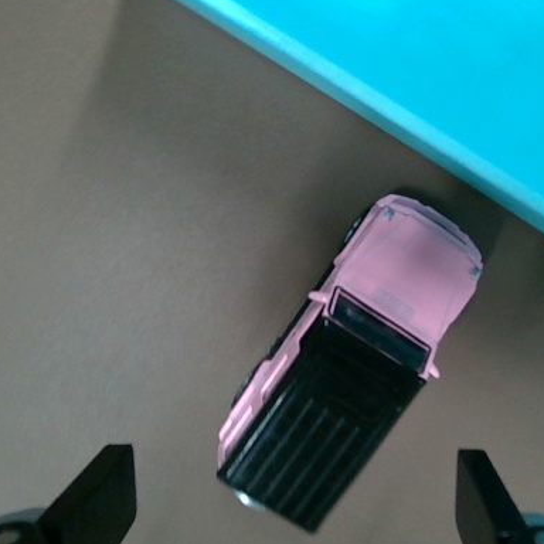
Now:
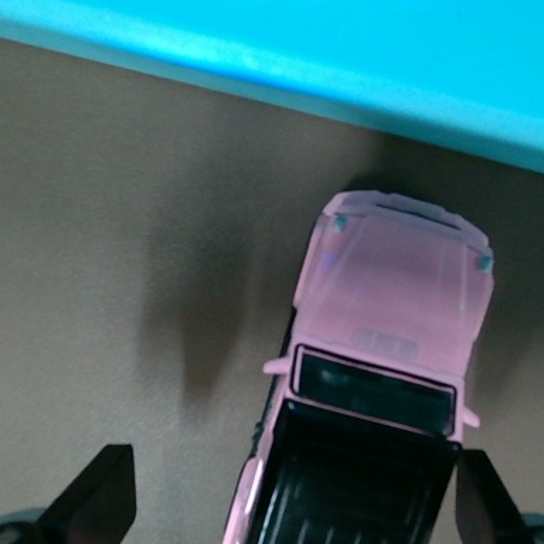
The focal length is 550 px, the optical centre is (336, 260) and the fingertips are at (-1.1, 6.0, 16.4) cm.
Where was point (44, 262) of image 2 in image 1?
[159, 174]
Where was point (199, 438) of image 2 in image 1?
[234, 332]
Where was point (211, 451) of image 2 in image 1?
[238, 343]
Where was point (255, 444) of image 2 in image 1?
[274, 348]
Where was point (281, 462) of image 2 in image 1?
[309, 356]
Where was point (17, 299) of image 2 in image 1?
[130, 195]
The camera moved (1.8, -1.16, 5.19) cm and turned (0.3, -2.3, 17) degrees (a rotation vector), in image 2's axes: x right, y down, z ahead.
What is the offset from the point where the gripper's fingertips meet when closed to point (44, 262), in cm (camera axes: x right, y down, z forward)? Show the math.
Match in image 1: (159, 174)
Lens distortion: small
With the camera's turn undone = (159, 174) rotated by (-0.3, 2.3, -17) degrees = (166, 230)
Parallax in x = 166 - 44 = 122 px
Pixels from centre = 166 - 336 = -170 px
Depth = (focal length * move right - pixels from centre * move ahead) / parallax = (550 * 1.8 - (-170) * 5.19) / 122 = (990 - (-882.3)) / 122 = 1872.3 / 122 = 15.3 cm
Right of the camera = (x - centre x) * depth / focal length = (44 - 336) * 15.3 / 550 = -8.1 cm
Down from the camera = (y - centre y) * depth / focal length = (262 - 260) * 15.3 / 550 = 0.1 cm
From the fingertips = (right, down, depth) - fingertips = (-8.1, 0.1, 15.3) - (-1.1, 6.0, 16.4) = (-7.0, -5.9, -1.1) cm
Between the fingers? no
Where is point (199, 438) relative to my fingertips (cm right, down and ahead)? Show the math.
Match in image 1: (234, 332)
Lens distortion: small
With the camera's turn undone = (234, 332) rotated by (-0.3, 2.3, -17) degrees = (282, 358)
Parallax in x = 282 - 199 = 83 px
Pixels from centre = 282 - 336 = -54 px
Depth = (focal length * move right - pixels from centre * move ahead) / parallax = (550 * 1.8 - (-54) * 5.19) / 83 = (990 - (-280.26)) / 83 = 1270.26 / 83 = 15.3 cm
Right of the camera = (x - centre x) * depth / focal length = (199 - 336) * 15.3 / 550 = -3.8 cm
Down from the camera = (y - centre y) * depth / focal length = (438 - 260) * 15.3 / 550 = 5.0 cm
From the fingertips = (right, down, depth) - fingertips = (-3.8, 5.0, 15.3) - (-1.1, 6.0, 16.4) = (-2.7, -1.0, -1.1) cm
Between the fingers? maybe
